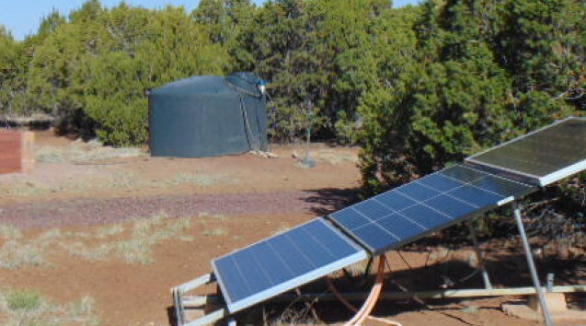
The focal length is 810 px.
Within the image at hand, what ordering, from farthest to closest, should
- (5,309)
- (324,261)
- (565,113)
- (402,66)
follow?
(402,66) → (565,113) → (5,309) → (324,261)

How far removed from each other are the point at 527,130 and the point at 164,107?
614 inches

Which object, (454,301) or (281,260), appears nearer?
(281,260)

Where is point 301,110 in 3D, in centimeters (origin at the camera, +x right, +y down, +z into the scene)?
(28, -180, 2761)

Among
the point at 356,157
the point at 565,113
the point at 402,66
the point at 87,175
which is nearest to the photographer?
the point at 565,113

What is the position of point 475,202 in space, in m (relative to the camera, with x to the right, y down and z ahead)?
(1.35, 0.29, 6.08)

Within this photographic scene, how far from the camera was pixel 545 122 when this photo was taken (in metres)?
8.90

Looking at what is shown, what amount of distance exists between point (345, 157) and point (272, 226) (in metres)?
11.7

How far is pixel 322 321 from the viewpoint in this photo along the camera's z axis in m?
7.20

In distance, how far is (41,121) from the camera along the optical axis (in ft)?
121

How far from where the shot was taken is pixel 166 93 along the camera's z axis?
23.4m

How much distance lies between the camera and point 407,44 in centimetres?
1795

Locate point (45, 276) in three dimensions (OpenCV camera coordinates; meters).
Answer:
(-2.70, 1.24, 8.69)

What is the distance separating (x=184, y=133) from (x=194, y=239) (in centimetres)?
1272

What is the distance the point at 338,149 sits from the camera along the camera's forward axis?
2625 cm

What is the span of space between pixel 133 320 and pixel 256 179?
1123 centimetres

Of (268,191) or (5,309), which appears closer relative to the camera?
(5,309)

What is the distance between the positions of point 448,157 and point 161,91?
1488cm

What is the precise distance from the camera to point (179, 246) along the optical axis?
10266mm

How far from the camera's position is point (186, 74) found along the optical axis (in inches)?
1064

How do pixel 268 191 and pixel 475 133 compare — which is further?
pixel 268 191

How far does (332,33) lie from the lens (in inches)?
1066

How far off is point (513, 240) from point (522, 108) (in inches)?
79.8
